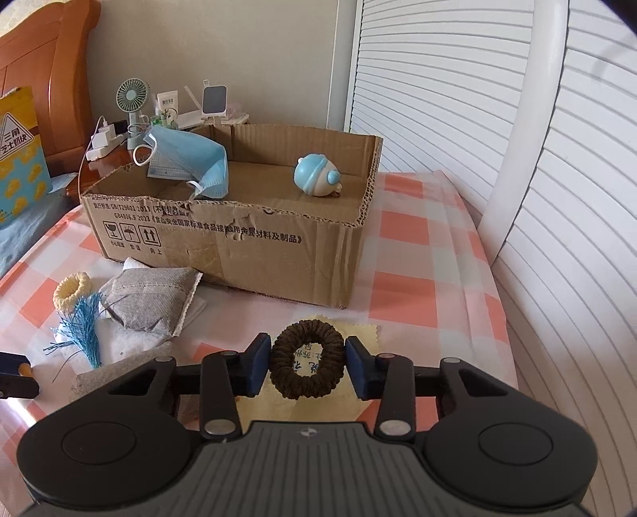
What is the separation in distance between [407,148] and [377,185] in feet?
0.902

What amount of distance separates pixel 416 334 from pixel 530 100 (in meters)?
0.286

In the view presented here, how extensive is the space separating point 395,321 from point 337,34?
974 mm

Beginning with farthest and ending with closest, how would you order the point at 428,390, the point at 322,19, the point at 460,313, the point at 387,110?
the point at 322,19 → the point at 387,110 → the point at 460,313 → the point at 428,390

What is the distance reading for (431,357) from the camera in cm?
19.5

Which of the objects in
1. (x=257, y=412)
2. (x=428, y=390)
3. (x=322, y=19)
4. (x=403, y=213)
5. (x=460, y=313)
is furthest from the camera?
(x=322, y=19)

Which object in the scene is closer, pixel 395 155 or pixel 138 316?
pixel 138 316

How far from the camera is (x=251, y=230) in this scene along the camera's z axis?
19.2 cm

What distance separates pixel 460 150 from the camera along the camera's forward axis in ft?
1.361

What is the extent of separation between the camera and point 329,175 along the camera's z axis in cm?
30.8

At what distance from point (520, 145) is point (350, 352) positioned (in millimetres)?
316

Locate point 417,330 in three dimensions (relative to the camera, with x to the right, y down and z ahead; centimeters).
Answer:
(8.3, 4.4, 21.4)

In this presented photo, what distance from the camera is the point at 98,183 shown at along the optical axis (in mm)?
229

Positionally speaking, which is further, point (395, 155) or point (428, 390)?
point (395, 155)

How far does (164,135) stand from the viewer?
27.5 cm

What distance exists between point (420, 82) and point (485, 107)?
0.690 ft

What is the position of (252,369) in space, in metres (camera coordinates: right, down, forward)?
(-0.019, 0.033, 0.096)

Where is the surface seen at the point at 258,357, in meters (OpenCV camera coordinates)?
(-0.019, 0.031, 0.106)

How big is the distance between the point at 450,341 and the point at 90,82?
1214 mm

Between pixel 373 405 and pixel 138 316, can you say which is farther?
pixel 138 316

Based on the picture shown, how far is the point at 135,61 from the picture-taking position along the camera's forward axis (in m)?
0.670

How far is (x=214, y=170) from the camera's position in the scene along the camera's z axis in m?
0.309

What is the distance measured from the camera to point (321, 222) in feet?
0.576
